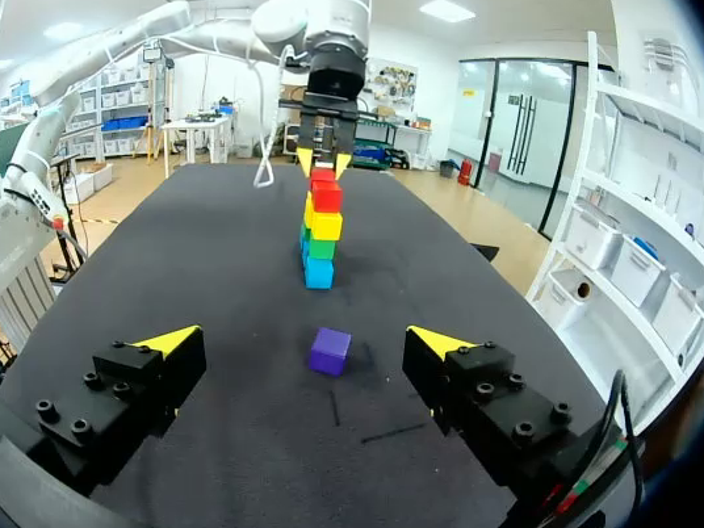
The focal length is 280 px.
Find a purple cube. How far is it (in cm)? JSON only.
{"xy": [327, 355], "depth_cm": 21.8}
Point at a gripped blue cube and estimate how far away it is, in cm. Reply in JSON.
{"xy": [319, 272], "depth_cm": 33.5}
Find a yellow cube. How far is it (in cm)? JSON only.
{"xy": [327, 223], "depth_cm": 32.1}
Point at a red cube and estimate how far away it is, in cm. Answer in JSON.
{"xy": [327, 196], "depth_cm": 31.8}
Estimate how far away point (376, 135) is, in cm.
449.6
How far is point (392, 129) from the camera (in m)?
4.453
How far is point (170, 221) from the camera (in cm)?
45.2
